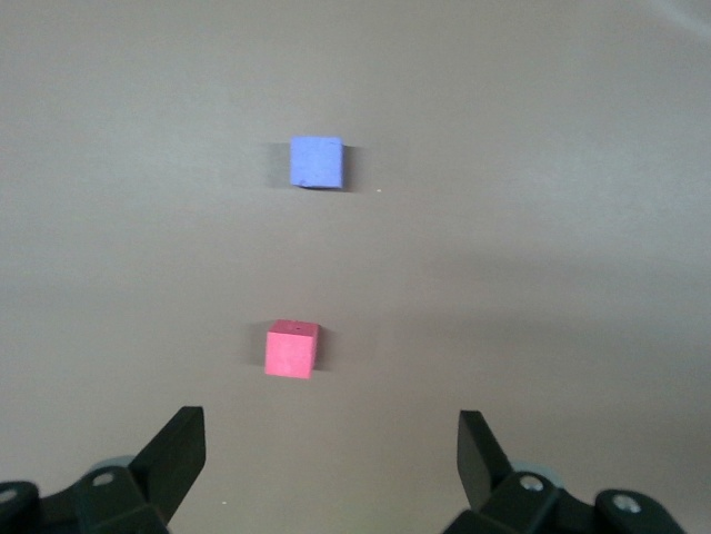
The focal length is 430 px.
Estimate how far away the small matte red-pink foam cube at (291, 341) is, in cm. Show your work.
Actual size ≈ 7.7 cm
Edges: (288, 376), (294, 320)
Apparent size = sqrt((294 - 288)^2 + (376 - 320)^2) = 56 px
Distance from the camera = focal length * actual size / apparent size = 430 * 7.7 / 56 = 59.1 cm
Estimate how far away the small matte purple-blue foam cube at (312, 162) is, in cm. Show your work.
Actual size ≈ 6.2 cm
Edges: (291, 162), (342, 162)
Apparent size = 342 - 291 = 51 px
Distance from the camera = focal length * actual size / apparent size = 430 * 6.2 / 51 = 52.3 cm
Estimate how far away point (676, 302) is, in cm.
60.6
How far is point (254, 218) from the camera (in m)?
0.595
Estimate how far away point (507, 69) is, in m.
0.561
